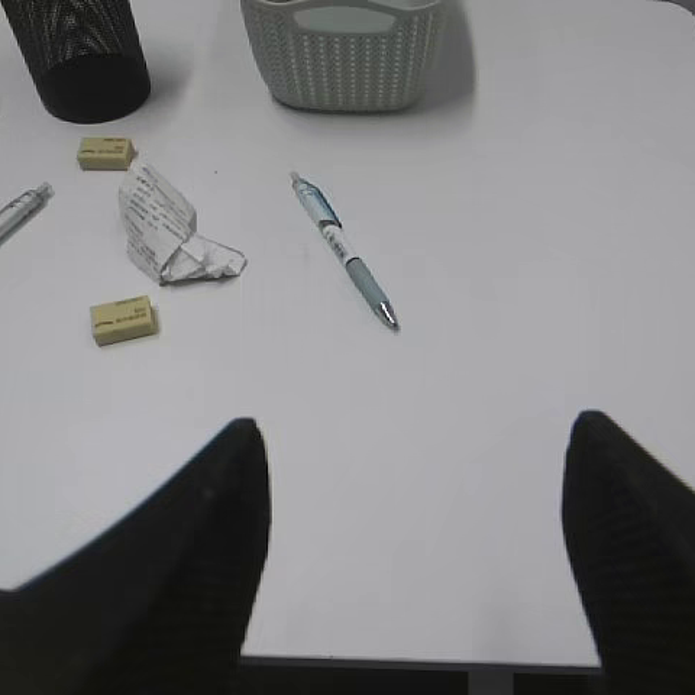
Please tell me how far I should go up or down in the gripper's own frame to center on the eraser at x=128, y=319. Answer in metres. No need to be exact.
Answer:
Move 0.09 metres down.
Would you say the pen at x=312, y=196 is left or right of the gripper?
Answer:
Left.
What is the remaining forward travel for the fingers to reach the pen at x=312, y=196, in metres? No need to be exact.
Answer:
Roughly 0.37 metres.
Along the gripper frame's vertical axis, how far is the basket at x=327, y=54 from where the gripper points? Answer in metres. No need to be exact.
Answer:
Shift 0.04 metres up.
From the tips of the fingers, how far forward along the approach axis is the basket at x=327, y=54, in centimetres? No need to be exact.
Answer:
It's 42 centimetres.
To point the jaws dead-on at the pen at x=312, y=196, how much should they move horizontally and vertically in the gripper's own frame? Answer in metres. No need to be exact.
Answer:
The gripper should go 0.07 metres left and 0.05 metres down.
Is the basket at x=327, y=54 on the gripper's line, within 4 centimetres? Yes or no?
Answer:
no
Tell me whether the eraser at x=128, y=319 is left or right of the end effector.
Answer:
Pretty sure it's left.
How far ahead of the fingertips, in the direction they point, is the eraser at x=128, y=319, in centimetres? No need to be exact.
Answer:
Something like 27 centimetres.
